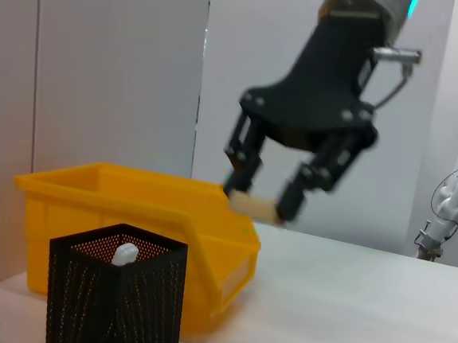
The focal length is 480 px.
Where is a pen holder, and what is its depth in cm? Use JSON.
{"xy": [115, 316], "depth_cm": 31.9}
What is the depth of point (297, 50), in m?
0.826
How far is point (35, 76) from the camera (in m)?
0.511
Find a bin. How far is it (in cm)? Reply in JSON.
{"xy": [84, 198], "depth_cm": 44.6}
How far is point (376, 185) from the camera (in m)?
0.830
